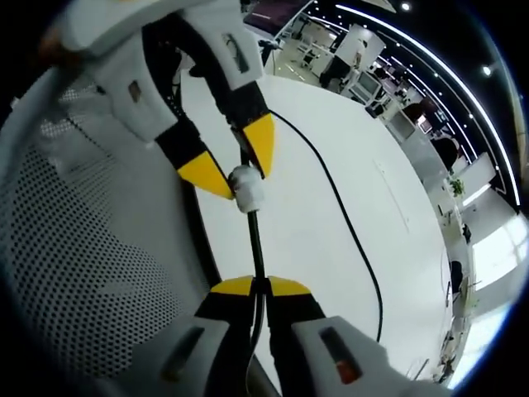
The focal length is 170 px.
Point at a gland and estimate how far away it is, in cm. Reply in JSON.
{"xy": [246, 188], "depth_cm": 10.9}
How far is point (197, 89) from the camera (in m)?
0.370
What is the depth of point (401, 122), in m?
1.794
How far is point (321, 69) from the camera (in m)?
3.277
